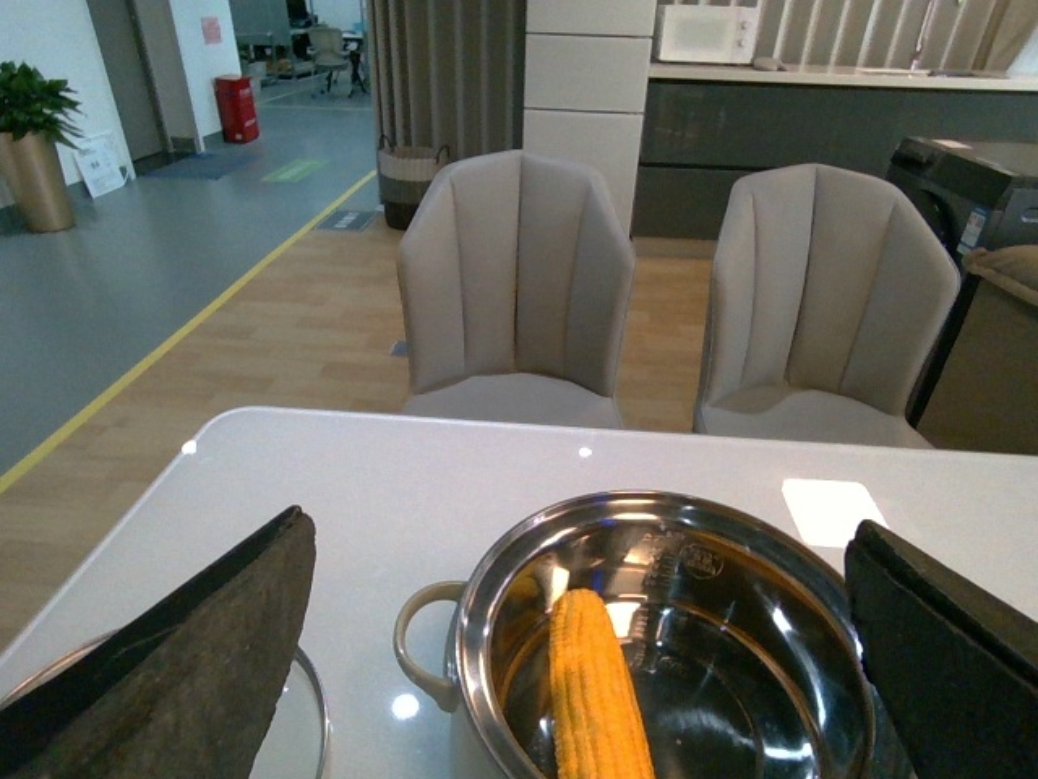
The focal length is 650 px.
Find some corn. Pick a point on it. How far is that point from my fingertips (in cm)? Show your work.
Where the fingertips would meet: pixel (574, 536), depth ≈ 10.2 cm
Corn: pixel (600, 734), depth ≈ 30.9 cm
Forward = object depth − fingertip depth = 30.9 − 10.2 = 20.7 cm
Right of the fingertips ≈ 3.1 cm
Down from the fingertips ≈ 13.9 cm
Total distance = √(forward² + right² + down²) = √(20.7² + 3.1² + 13.9²) = 25.1 cm
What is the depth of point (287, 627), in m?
0.090
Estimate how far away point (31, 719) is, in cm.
5.9
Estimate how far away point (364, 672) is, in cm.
49.5
